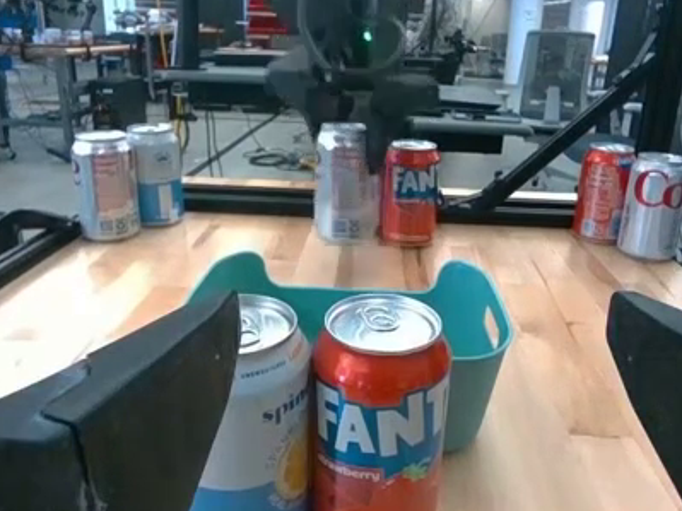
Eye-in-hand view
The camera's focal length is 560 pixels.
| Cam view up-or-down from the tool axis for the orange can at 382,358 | Down. |
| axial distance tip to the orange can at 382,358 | 10 cm. |
